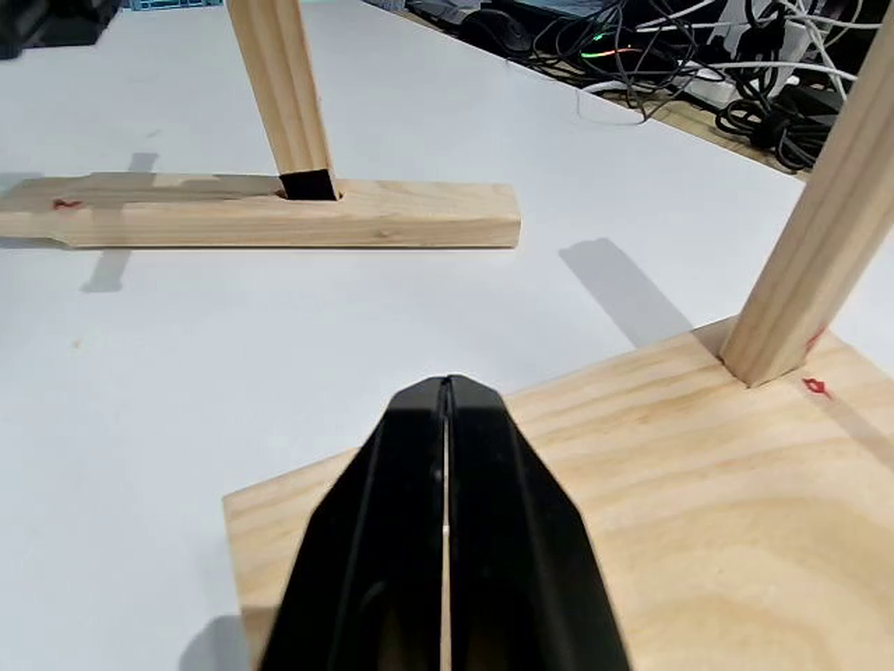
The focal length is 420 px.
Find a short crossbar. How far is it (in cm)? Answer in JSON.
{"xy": [278, 84], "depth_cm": 18.1}
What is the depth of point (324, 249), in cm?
22.9
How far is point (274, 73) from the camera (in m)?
0.178
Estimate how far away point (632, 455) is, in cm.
14.2
